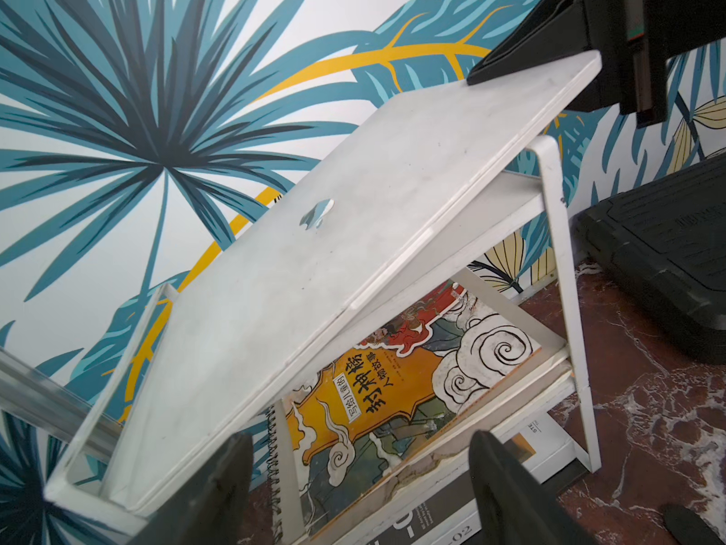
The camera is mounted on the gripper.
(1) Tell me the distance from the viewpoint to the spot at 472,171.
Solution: 0.148 m
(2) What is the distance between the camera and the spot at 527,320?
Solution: 0.277 m
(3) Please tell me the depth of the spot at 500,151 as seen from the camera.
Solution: 0.148 m
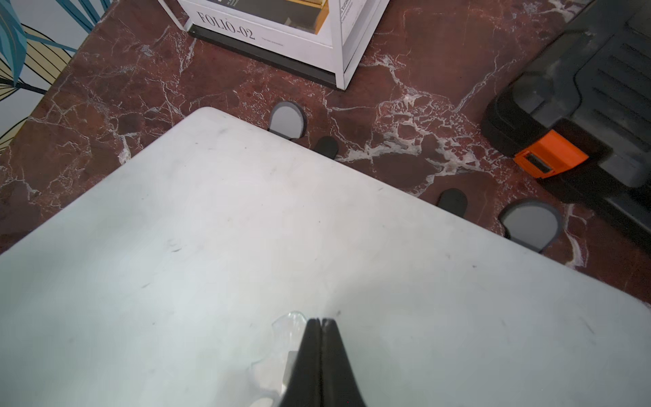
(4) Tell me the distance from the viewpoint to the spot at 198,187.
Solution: 0.144 m
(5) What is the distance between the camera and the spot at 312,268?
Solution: 0.121 m
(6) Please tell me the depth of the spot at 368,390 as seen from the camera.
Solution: 0.098 m
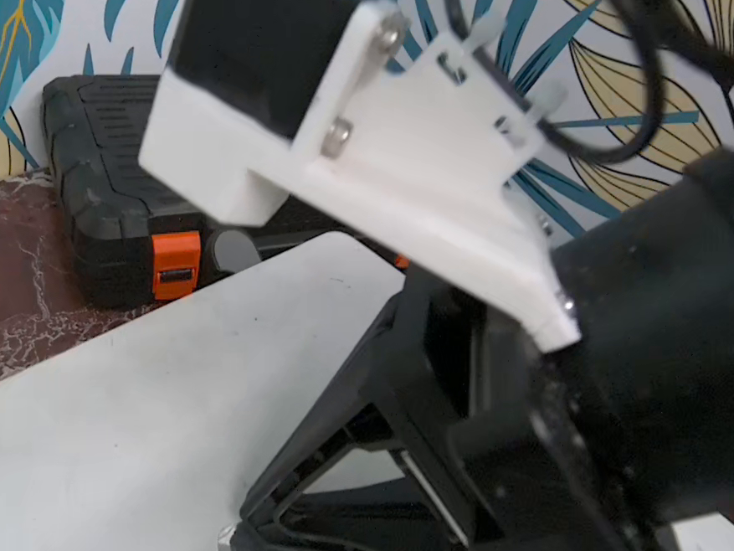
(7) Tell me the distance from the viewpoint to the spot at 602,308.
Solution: 0.117 m
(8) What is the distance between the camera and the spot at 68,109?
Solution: 0.480 m
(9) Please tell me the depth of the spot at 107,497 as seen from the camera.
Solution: 0.164 m
